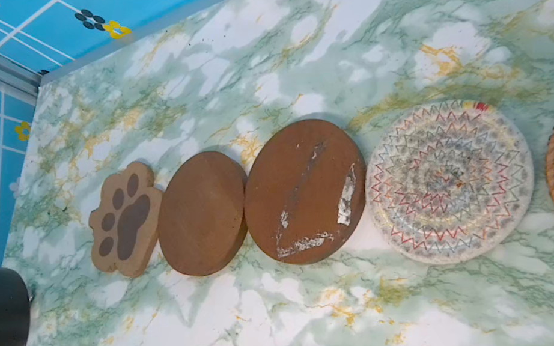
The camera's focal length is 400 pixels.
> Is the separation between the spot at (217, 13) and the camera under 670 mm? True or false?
True
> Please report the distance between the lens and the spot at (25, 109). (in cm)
Around 75.1 cm
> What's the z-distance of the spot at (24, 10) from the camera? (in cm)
Around 59.5 cm
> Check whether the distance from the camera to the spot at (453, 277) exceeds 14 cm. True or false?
True
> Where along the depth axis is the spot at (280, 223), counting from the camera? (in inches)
Around 12.4 in
